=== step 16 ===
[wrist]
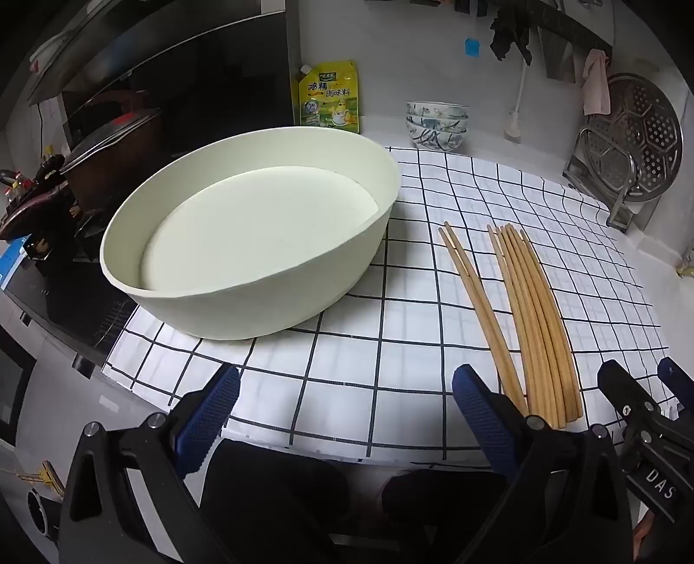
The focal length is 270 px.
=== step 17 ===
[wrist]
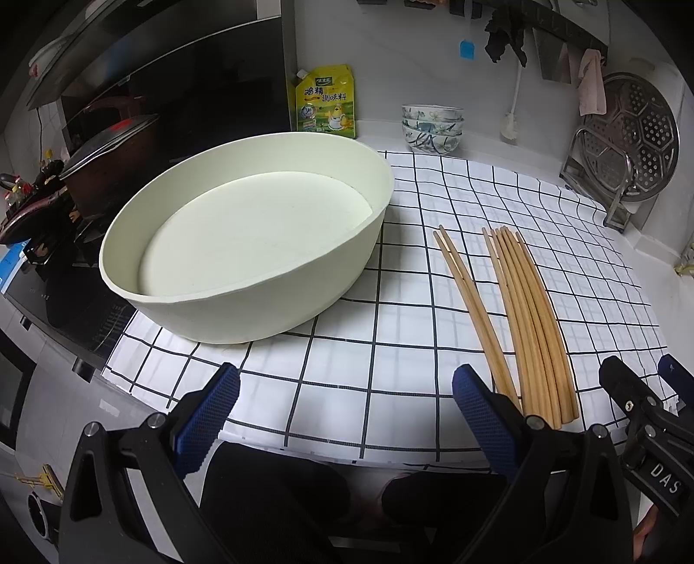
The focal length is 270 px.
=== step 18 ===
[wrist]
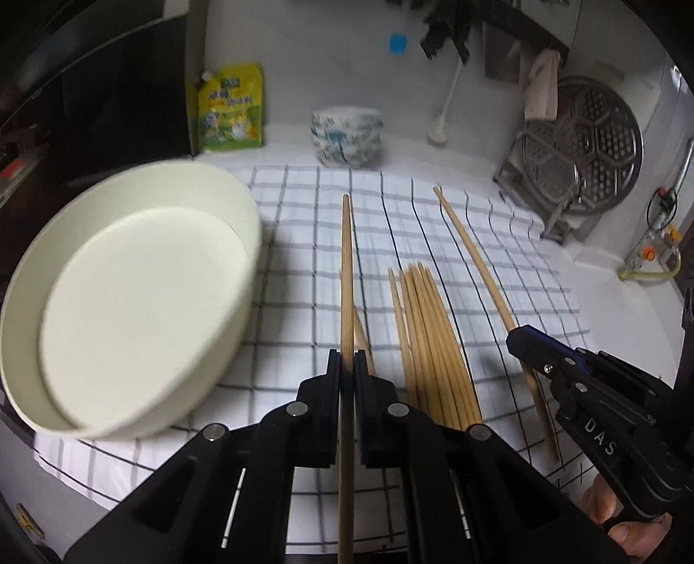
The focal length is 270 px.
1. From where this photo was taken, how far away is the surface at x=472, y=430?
Approximately 0.064m.
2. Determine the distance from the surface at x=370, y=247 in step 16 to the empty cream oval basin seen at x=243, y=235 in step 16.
I get 0.136m.
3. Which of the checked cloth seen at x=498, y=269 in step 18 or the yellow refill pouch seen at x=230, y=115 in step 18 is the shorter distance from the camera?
The checked cloth, by the look of it.
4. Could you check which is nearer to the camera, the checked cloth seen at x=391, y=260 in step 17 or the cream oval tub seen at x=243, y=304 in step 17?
the cream oval tub
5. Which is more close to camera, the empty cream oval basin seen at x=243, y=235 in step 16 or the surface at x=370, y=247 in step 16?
The surface at x=370, y=247 in step 16.
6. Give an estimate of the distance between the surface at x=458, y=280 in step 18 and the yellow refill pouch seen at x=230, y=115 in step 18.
About 0.478m, straight-line.
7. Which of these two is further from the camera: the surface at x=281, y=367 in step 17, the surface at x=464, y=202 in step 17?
I'd go with the surface at x=464, y=202 in step 17.
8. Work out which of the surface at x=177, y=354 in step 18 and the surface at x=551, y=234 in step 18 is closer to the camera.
I'd say the surface at x=177, y=354 in step 18.
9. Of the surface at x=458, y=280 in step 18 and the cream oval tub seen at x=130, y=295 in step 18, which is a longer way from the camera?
Probably the surface at x=458, y=280 in step 18.
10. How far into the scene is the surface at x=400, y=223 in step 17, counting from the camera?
Maybe 0.296m.
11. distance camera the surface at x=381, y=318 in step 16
Depth: 0.206m.
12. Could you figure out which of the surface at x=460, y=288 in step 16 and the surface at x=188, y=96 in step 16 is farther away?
The surface at x=188, y=96 in step 16 sits farther back.
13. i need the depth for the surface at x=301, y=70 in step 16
The camera is 0.413m from the surface at x=301, y=70 in step 16.
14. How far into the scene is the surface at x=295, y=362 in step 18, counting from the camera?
0.203m.
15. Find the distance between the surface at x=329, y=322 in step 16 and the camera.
Roughly 0.205m from the viewpoint.
